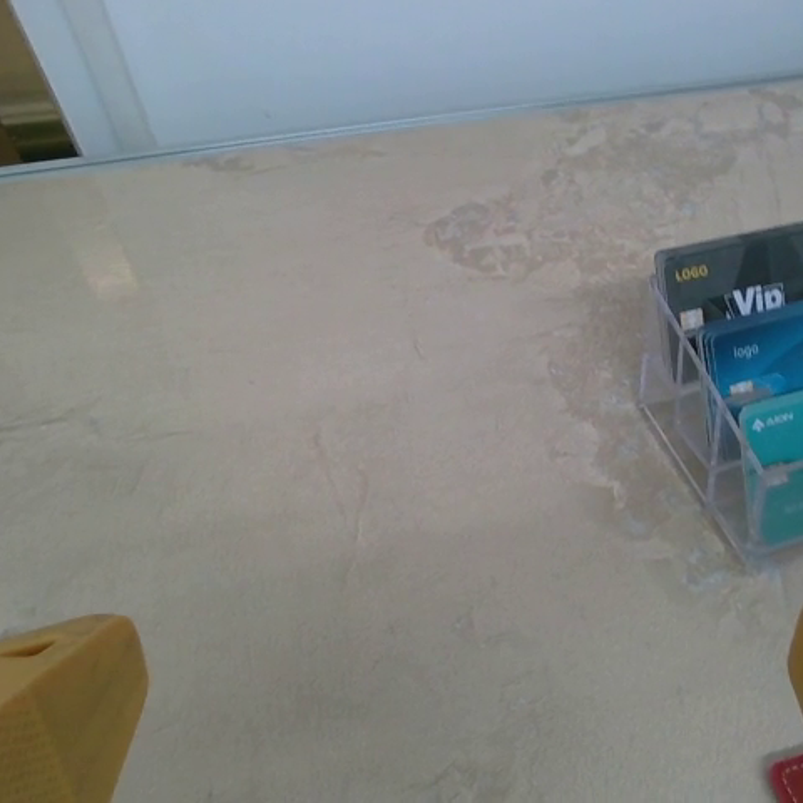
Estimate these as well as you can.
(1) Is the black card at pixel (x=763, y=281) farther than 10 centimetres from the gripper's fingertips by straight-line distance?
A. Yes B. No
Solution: A
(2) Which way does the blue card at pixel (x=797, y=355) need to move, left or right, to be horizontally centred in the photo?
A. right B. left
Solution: B
